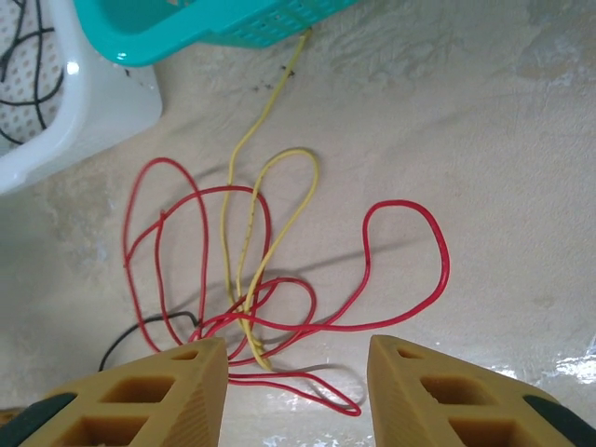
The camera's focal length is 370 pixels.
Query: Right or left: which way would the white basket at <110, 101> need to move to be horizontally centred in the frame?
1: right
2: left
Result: 1: right
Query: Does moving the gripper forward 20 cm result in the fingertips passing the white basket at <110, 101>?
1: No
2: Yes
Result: 2: Yes
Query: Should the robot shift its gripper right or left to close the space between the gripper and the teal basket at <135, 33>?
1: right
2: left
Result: 2: left
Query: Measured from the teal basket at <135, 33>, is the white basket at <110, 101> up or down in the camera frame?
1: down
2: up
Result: 1: down
